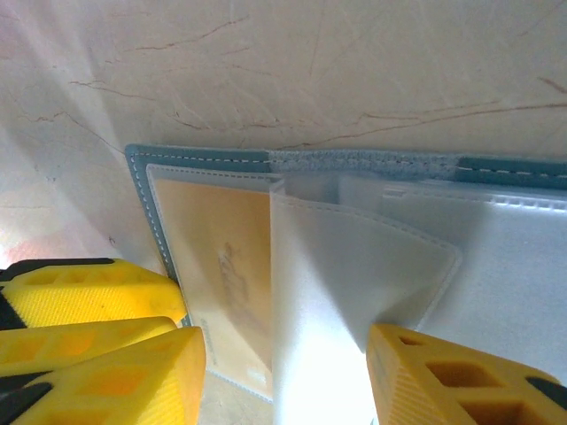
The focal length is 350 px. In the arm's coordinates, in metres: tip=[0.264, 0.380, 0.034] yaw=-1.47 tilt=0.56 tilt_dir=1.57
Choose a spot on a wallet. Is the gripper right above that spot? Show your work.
Wallet: at (292, 250)
Spot straight below the gripper: (296, 330)
Error right in the image ~ -0.001 m
Error up in the image ~ 0.025 m
Image right, in the arm's axes = (cos(yaw), sin(yaw)) = (cos(-1.47), sin(-1.47)) = (0.101, -0.995)
Image up, in the arm's axes = (-sin(yaw), cos(yaw)) = (0.995, 0.101)
Move = error right * image right + error up * image up = -0.001 * (0.101, -0.995) + 0.025 * (0.995, 0.101) = (0.025, 0.004) m
Target = tip + move = (0.264, 0.380) + (0.025, 0.004) = (0.289, 0.384) m
Distance to move = sqrt(0.025**2 + 0.004**2) = 0.025 m
Lined up (within 0.02 m)? 0.025 >= 0.02, so no
